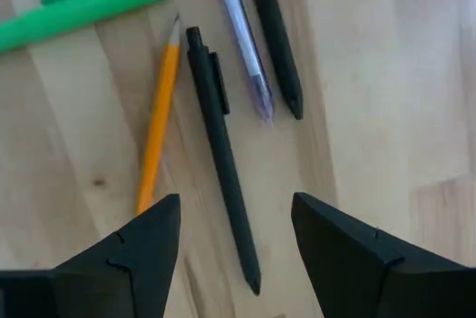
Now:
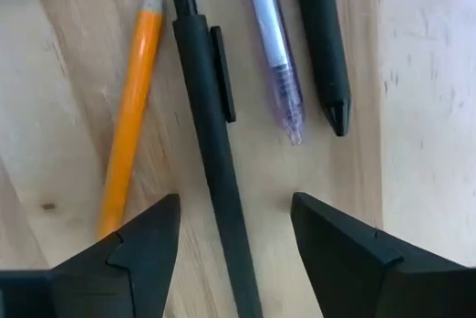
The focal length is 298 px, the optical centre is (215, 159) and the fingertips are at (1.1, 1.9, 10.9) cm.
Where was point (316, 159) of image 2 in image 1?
[285, 136]
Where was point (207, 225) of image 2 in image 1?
[213, 189]
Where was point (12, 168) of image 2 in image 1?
[73, 155]
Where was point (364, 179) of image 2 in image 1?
[318, 149]
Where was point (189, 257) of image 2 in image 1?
[200, 218]
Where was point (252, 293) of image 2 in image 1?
[250, 248]
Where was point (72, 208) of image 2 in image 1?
[116, 184]
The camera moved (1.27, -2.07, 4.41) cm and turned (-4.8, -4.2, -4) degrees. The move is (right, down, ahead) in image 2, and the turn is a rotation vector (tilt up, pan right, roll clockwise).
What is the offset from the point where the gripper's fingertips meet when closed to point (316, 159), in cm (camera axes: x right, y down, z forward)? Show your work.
Same point in image 1: (285, 136)
Lens distortion: small
Without the rotation = (285, 136) rotated by (4.8, 4.2, 4) degrees = (312, 116)
Parallax in y = 116 − 159 = -43 px
Pixels from centre = 116 − 159 = -43 px
Depth = (focal length × move down − pixels from centre × move ahead) ÷ parallax = (298 × (-2.07) − (-43) × 4.41) ÷ (-43) = (-616.86 − (-189.63)) ÷ (-43) = -427.23 ÷ (-43) = 9.9 cm
Right of the camera = (x − centre x) × depth ÷ focal length = (316 − 215) × 9.9 ÷ 298 = 3.4 cm
Down from the camera = (y − centre y) × depth ÷ focal length = (159 − 159) × 9.9 ÷ 298 = 0.0 cm
Offset = (right, down, depth) − fingertips = (3.4, 0.0, 9.9) − (1.1, 1.9, 10.9) = (2.3, -1.9, -1.0) cm
Would closing now pinch that exact spot? no
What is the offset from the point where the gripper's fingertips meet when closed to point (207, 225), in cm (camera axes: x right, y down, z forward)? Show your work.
Same point in image 1: (213, 189)
Lens distortion: small
Without the rotation = (213, 189) rotated by (4.8, 4.2, 4) degrees = (234, 165)
Parallax in y = 165 − 225 = -60 px
Pixels from centre = 165 − 159 = 6 px
Depth = (focal length × move down − pixels from centre × move ahead) ÷ parallax = (298 × (-2.07) − 6 × 4.41) ÷ (-60) = (-616.86 − 26.46) ÷ (-60) = -643.32 ÷ (-60) = 10.7 cm
Right of the camera = (x − centre x) × depth ÷ focal length = (207 − 215) × 10.7 ÷ 298 = -0.3 cm
Down from the camera = (y − centre y) × depth ÷ focal length = (225 − 159) × 10.7 ÷ 298 = 2.4 cm
Offset = (right, down, depth) − fingertips = (-0.3, 2.4, 10.7) − (1.1, 1.9, 10.9) = (-1.4, 0.5, -0.2) cm
Would closing now pinch that exact spot? yes
